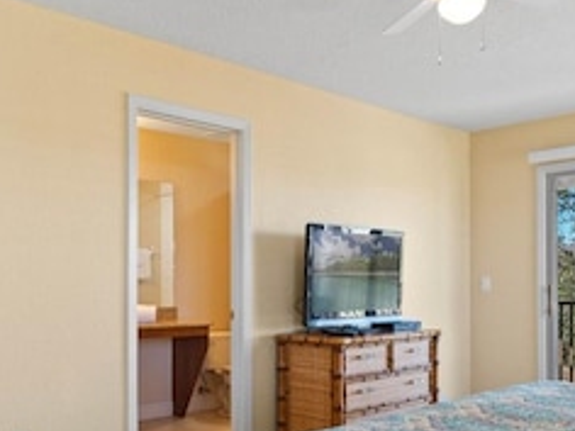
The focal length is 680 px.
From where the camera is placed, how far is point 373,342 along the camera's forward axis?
4231mm

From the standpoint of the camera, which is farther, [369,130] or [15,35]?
[369,130]

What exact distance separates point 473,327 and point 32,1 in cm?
416

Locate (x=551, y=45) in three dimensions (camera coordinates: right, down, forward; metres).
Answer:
(1.43, -0.90, 3.82)

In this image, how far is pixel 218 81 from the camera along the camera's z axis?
4121mm

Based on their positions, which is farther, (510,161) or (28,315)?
(510,161)

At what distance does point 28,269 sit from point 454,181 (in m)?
3.71

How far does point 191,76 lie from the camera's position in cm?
398

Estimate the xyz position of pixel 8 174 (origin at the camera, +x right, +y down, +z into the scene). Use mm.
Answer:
(-1303, -178, 3206)

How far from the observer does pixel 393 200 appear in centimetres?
523

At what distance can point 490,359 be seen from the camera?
5563mm

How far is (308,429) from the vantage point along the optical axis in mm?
4073

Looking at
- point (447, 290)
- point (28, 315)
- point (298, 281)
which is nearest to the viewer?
point (28, 315)

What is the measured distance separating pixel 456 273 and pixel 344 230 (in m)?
1.63

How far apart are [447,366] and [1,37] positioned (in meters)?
4.01

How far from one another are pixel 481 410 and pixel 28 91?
8.22ft

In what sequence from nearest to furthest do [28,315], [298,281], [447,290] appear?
1. [28,315]
2. [298,281]
3. [447,290]

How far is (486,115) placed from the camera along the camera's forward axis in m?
5.37

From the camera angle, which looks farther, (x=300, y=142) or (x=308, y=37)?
(x=300, y=142)

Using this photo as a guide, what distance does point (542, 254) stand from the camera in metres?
5.35

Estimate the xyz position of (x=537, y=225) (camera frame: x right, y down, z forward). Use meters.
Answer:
(1.97, 0.10, 5.40)

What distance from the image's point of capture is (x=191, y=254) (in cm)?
621

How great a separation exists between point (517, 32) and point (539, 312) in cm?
250
